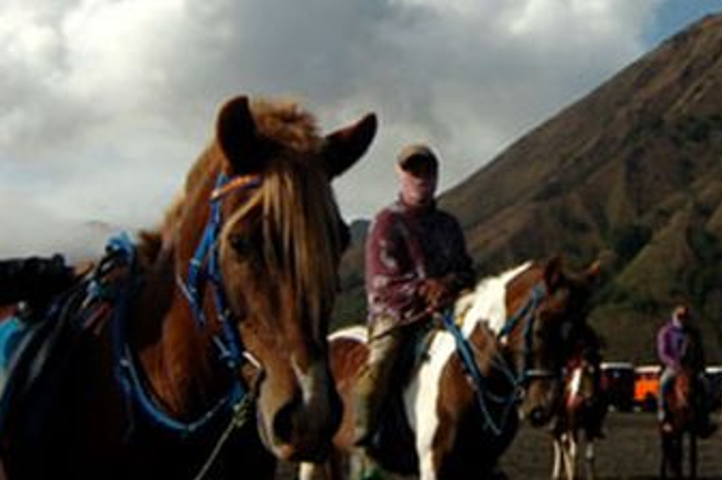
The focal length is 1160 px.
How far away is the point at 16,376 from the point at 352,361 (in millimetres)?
4256

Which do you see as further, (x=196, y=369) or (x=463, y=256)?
(x=463, y=256)

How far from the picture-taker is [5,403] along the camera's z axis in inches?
153

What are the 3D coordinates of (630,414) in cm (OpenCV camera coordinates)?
(1104, 714, 4660)

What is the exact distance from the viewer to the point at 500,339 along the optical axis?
7.17 m

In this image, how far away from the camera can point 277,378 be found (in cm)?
325

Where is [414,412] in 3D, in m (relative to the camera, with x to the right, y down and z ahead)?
(0.34, 1.10, 7.36)

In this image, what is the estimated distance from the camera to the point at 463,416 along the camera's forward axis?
7003mm

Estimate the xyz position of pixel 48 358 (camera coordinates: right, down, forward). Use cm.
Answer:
(-103, 39, 389)

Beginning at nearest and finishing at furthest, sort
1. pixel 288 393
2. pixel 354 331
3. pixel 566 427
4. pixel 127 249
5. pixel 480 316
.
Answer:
pixel 288 393, pixel 127 249, pixel 480 316, pixel 354 331, pixel 566 427

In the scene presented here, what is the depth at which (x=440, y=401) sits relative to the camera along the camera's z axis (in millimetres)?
7069

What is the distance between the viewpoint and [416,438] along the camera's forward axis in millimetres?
7312

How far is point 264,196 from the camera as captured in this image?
3.48 metres

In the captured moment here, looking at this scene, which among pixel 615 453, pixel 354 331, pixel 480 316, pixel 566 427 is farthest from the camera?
pixel 615 453

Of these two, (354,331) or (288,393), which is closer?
(288,393)

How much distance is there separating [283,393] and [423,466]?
13.1 feet

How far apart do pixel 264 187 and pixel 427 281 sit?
395cm

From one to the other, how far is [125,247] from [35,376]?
21.3 inches

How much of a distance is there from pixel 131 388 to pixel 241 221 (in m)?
0.68

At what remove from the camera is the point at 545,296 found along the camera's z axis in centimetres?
718

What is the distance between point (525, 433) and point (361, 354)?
2559 centimetres

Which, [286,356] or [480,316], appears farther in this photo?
[480,316]

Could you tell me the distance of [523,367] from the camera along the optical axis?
707cm
